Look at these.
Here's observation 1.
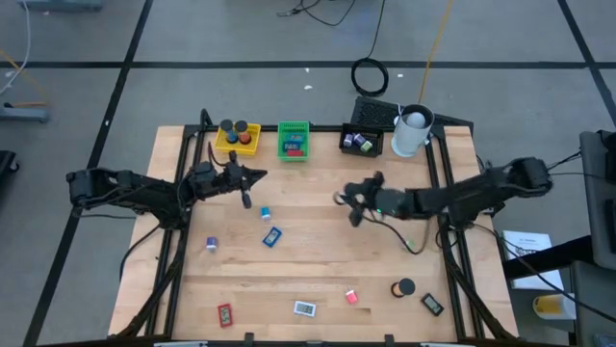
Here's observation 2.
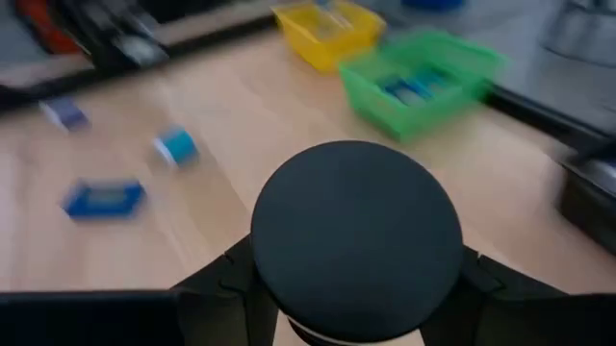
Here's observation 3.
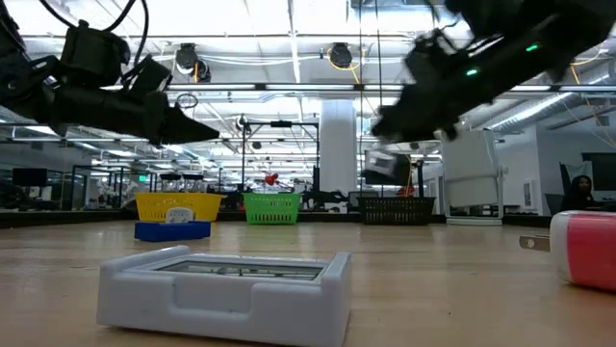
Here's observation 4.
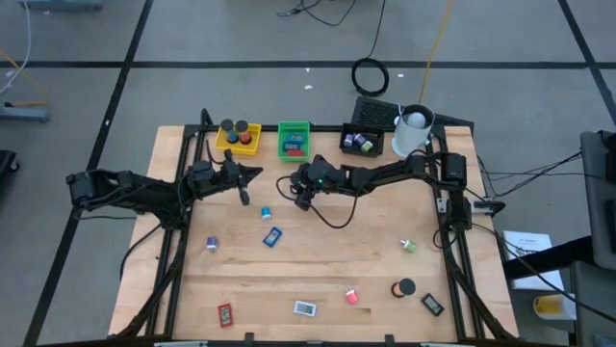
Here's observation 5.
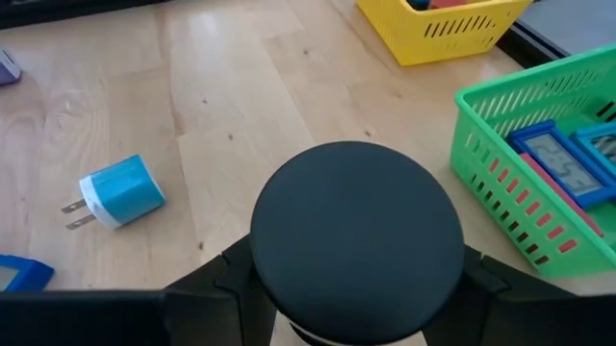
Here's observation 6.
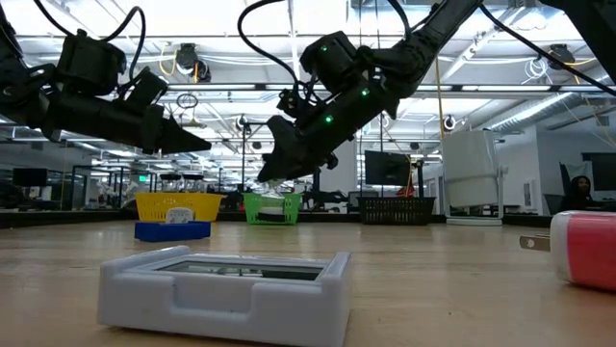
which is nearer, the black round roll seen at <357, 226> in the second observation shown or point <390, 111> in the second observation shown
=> the black round roll seen at <357, 226> in the second observation shown
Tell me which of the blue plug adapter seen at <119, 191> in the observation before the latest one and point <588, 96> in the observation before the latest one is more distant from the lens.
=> point <588, 96> in the observation before the latest one
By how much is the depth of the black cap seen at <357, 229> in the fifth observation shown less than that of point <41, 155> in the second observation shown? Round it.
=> 12 inches
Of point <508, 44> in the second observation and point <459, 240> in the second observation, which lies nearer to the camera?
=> point <459, 240> in the second observation
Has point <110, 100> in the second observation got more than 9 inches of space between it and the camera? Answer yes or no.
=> yes
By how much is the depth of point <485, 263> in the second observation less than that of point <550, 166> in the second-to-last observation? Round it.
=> 5 inches
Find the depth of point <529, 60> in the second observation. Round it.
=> 80 inches
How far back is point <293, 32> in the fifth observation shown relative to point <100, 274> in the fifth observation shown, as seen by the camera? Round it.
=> 5 inches
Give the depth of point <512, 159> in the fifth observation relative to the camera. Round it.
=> 6 inches
